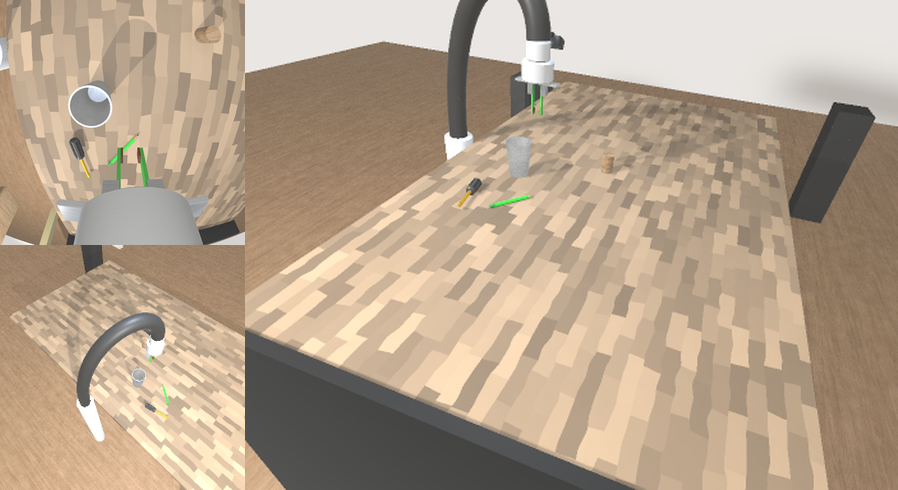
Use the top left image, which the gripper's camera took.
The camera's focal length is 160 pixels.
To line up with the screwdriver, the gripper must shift left.
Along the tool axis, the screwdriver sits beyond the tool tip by 17 centimetres.
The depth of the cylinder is 23 centimetres.
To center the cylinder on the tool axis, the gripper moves 15 centimetres to the right and 15 centimetres up.
